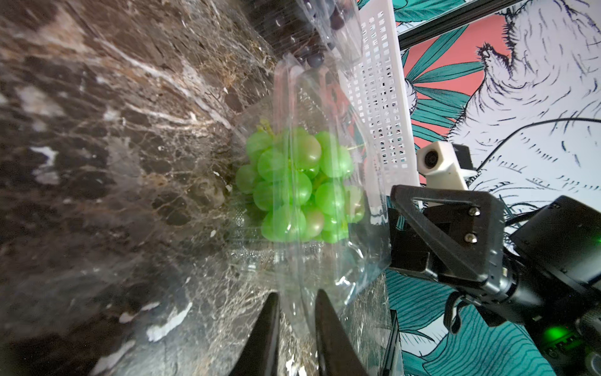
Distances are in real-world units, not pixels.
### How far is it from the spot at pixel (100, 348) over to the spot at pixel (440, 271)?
Approximately 22.4 cm

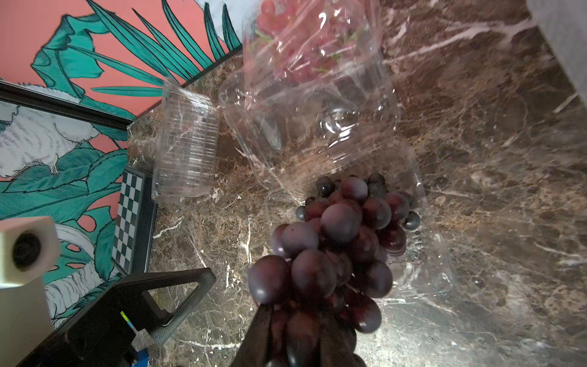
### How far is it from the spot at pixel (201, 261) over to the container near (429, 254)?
Approximately 38.9 cm

